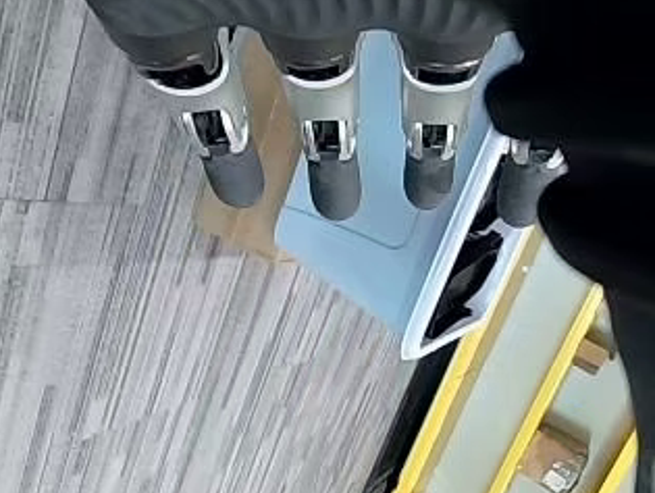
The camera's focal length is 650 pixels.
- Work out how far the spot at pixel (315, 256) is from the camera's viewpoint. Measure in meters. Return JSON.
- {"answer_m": 0.865}
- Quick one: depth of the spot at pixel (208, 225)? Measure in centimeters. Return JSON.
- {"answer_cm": 97.5}
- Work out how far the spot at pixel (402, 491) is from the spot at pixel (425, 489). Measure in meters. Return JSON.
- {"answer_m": 0.205}
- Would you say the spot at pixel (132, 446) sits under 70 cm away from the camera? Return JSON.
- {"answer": false}
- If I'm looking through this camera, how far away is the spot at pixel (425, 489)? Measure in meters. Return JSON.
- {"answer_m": 2.417}
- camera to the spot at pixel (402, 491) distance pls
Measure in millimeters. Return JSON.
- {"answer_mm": 2254}
